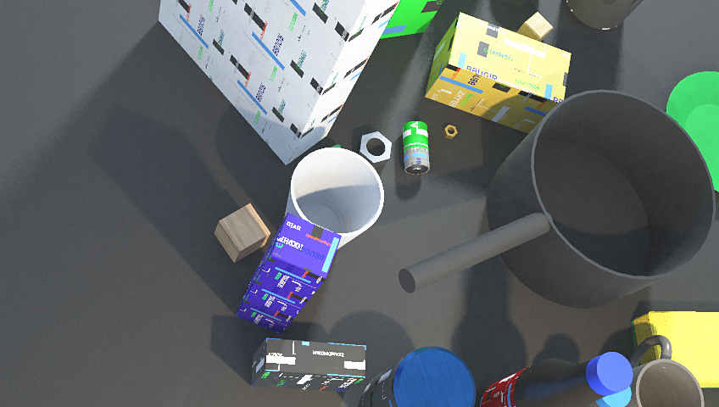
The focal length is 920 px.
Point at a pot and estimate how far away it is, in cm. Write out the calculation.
Location: (597, 200)
Endpoints: (500, 167), (632, 292)
Size in the image = sqrt((632 - 500)^2 + (292 - 167)^2) = 182 px
Actual size: about 18.3 cm
Depth = focal length * actual size / size in the image = 920 * 18.3 / 182 = 92.5 cm
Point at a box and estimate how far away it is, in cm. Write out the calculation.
Location: (308, 365)
Endpoints: (252, 361), (365, 368)
Size in the image = sqrt((365 - 252)^2 + (368 - 361)^2) = 113 px
Actual size: about 10.3 cm
Depth = focal length * actual size / size in the image = 920 * 10.3 / 113 = 83.9 cm
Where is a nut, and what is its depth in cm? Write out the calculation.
Location: (379, 144)
Endpoints: (361, 137), (387, 159)
Size in the image = sqrt((387 - 361)^2 + (159 - 137)^2) = 34 px
Actual size: about 3.6 cm
Depth = focal length * actual size / size in the image = 920 * 3.6 / 34 = 97.4 cm
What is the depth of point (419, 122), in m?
0.965
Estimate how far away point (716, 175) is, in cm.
106.9
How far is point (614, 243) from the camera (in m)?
1.001
